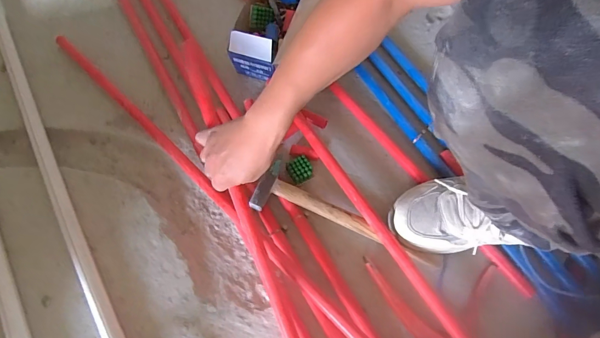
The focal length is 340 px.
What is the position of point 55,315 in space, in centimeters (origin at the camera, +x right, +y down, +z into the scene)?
(-36.4, 21.7, 50.4)

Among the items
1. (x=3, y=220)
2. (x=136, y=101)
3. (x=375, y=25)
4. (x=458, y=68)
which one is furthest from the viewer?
(x=136, y=101)

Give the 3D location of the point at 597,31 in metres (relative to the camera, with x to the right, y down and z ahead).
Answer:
(0.104, -0.048, 0.119)

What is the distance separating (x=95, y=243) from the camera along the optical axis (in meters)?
0.53

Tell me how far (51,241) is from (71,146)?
7.72 inches

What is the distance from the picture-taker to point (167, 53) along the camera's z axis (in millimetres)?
713

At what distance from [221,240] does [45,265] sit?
10.57 inches

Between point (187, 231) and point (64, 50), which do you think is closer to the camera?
point (187, 231)

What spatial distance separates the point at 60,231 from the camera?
556 millimetres

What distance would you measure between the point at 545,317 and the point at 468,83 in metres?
0.50

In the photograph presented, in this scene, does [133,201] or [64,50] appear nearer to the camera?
[133,201]

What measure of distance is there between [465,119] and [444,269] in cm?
41.8

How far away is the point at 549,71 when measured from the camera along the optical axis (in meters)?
0.13

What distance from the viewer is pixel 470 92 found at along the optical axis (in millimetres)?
160

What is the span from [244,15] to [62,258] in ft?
1.76

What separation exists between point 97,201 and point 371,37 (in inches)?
19.77

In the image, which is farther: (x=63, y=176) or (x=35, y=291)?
(x=63, y=176)

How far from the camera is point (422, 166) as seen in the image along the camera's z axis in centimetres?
59.4

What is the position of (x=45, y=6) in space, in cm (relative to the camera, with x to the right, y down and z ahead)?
(-57.8, -37.0, 77.1)

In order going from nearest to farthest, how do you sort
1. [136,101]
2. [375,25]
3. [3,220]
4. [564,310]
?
[375,25] → [564,310] → [3,220] → [136,101]

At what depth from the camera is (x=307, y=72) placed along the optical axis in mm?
413

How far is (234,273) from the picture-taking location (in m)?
0.54

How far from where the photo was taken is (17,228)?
0.55 metres
